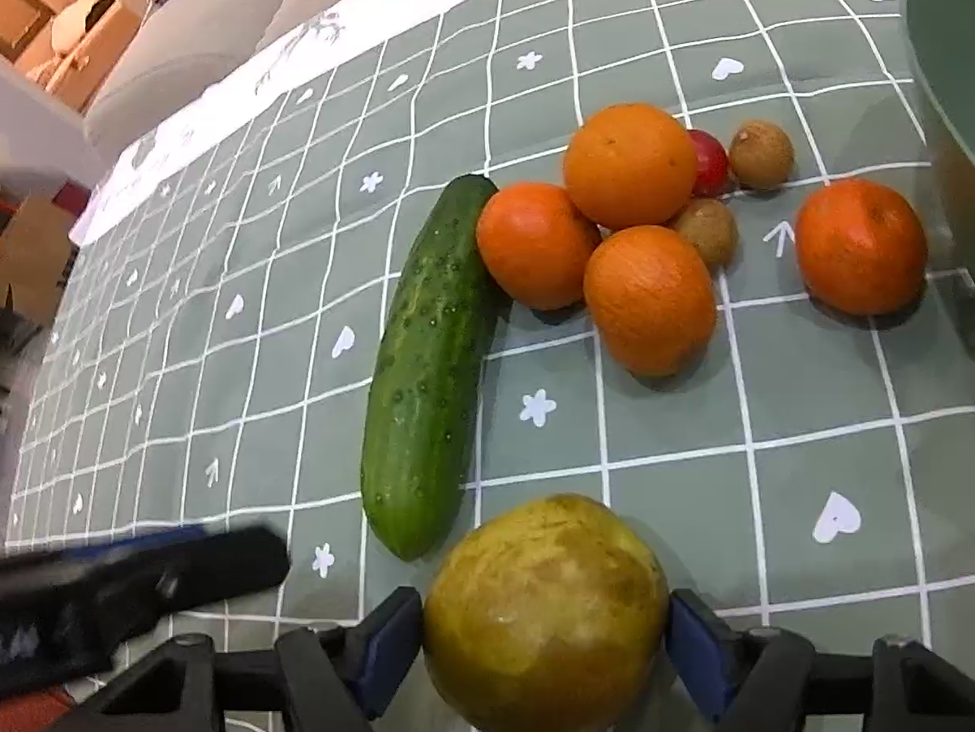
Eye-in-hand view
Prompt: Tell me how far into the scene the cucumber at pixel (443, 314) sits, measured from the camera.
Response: 205 mm

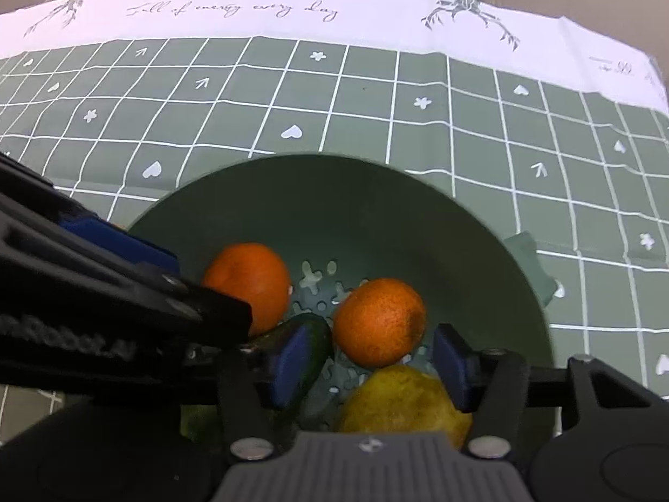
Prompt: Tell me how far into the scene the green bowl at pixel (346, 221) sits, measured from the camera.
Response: 199 mm

